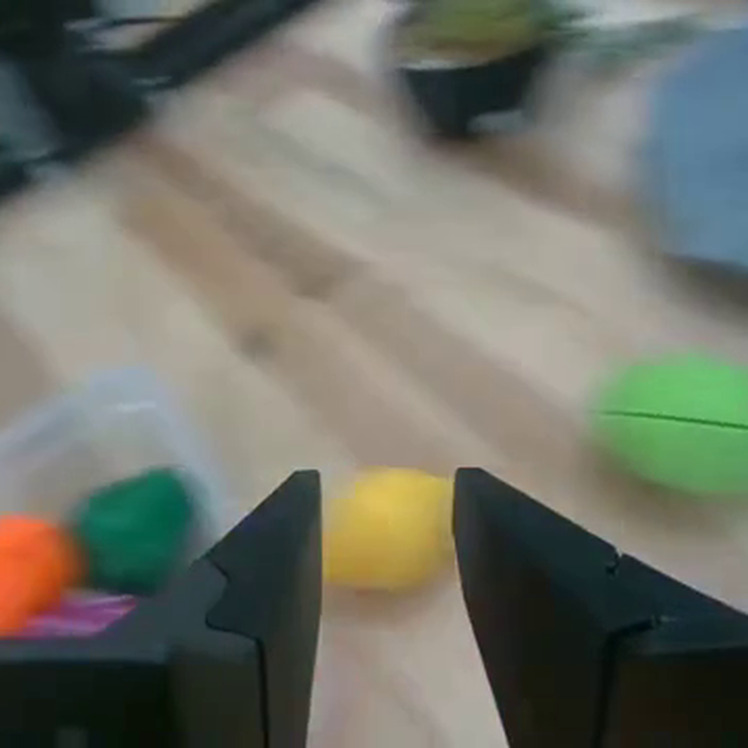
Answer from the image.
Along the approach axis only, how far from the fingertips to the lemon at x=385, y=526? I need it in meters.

0.111 m

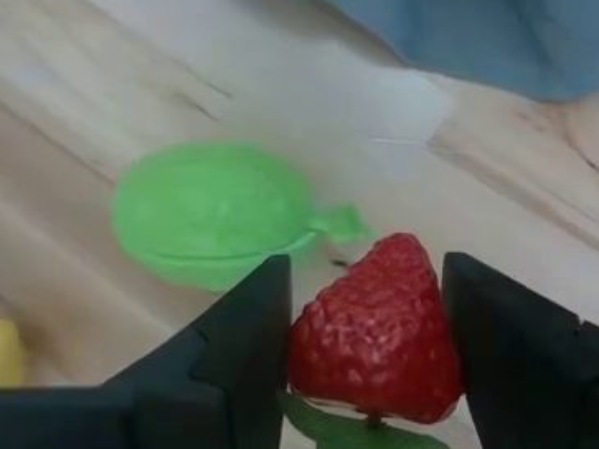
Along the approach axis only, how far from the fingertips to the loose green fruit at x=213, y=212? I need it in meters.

0.048 m

